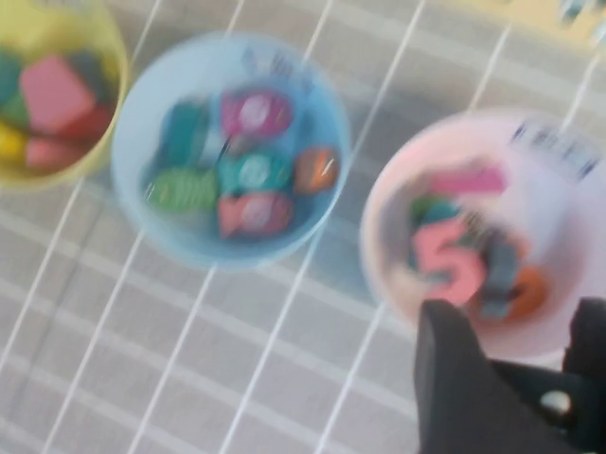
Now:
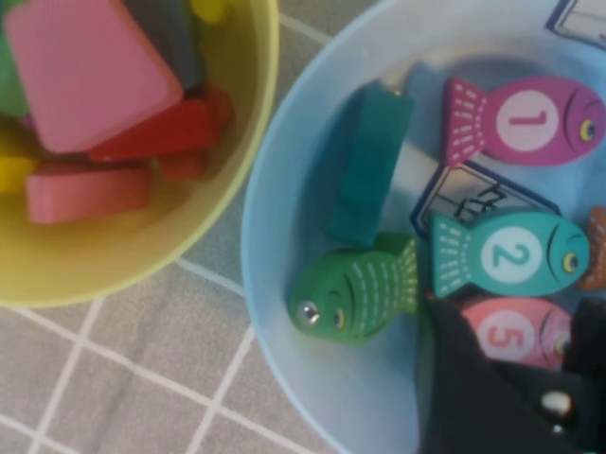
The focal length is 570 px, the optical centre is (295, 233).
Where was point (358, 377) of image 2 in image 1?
[182, 232]
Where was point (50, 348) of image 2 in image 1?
[40, 243]
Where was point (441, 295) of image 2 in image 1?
[223, 194]
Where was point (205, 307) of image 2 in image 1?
[119, 217]
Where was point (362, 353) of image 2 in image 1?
[189, 227]
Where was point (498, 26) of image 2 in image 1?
[234, 70]
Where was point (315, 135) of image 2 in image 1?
[161, 119]
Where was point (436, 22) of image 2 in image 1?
[204, 68]
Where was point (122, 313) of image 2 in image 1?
[77, 222]
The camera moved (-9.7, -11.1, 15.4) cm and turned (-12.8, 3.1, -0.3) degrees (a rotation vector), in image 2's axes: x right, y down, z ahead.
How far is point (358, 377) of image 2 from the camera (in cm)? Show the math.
Match in image 1: (182, 232)
Lens distortion: small
Without the rotation = (182, 232) rotated by (12.8, -3.1, 0.3) degrees = (146, 101)
Parallax in y = 101 - 377 = -276 px
Pixels from centre = 101 - 233 = -132 px
Depth = (focal length * move down - pixels from centre * move ahead) / parallax = (570 * (-11.1) - (-132) * 15.4) / (-276) = (-6327 - (-2032.8)) / (-276) = -4294.2 / (-276) = 15.6 cm
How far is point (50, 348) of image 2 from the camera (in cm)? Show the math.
Match in image 1: (40, 243)
Lens distortion: small
Without the rotation = (40, 243) rotated by (12.8, -3.1, 0.3) degrees = (-4, 111)
Parallax in y = 111 - 348 = -237 px
Pixels from centre = 111 - 233 = -122 px
Depth = (focal length * move down - pixels from centre * move ahead) / parallax = (570 * (-11.1) - (-122) * 15.4) / (-237) = (-6327 - (-1878.8)) / (-237) = -4448.2 / (-237) = 18.8 cm
